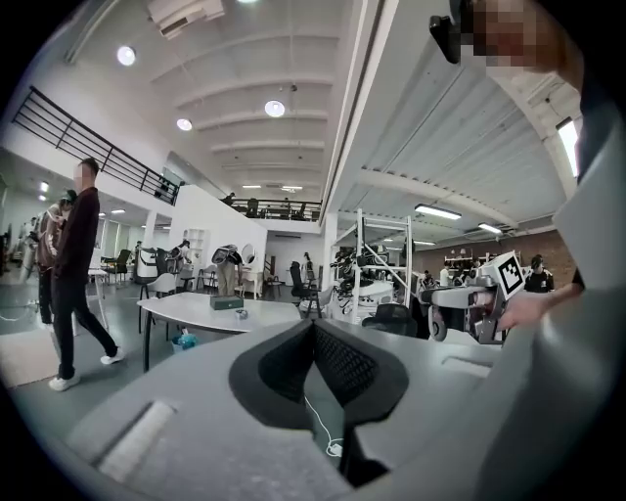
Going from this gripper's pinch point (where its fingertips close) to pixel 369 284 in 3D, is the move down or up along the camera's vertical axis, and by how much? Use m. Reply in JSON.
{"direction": "down", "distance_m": 0.369}

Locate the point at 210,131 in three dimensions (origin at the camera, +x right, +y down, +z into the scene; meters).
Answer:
(-4.690, -5.337, 4.887)

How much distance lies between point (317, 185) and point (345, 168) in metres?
7.99

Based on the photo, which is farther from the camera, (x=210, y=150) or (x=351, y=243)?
(x=210, y=150)

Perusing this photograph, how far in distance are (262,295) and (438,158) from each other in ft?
17.99

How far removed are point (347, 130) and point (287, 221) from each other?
4985 millimetres

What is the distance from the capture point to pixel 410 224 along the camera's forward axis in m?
1.50

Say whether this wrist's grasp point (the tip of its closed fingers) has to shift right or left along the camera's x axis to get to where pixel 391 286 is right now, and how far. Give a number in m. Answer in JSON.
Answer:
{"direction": "right", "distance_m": 0.875}

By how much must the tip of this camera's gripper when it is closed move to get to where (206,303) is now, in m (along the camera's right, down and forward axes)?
(-0.949, 0.446, 0.986)

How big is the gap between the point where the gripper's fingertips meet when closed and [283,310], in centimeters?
130.6

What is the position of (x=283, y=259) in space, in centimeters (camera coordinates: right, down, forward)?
(-130.8, 53.0, 634.9)

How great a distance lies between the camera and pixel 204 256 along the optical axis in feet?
14.27

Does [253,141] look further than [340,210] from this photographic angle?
Yes

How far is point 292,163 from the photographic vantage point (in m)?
7.47

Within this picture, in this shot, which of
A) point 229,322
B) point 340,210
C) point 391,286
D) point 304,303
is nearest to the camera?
point 229,322

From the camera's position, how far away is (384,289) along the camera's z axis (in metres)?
1.48

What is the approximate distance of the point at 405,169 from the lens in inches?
79.03

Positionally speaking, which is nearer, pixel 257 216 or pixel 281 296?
pixel 281 296

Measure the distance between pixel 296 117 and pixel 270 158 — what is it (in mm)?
2868

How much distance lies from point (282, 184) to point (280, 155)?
265.3 cm

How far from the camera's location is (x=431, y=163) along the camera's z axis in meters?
1.70

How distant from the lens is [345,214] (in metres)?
4.25

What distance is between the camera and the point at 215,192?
8092 mm

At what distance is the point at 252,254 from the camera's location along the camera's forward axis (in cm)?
459.9

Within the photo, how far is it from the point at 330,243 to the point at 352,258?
1.97m

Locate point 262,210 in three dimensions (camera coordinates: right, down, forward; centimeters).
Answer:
(-242.8, -177.7, 678.2)

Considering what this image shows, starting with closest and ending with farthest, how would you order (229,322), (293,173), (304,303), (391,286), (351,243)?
(229,322)
(391,286)
(304,303)
(351,243)
(293,173)
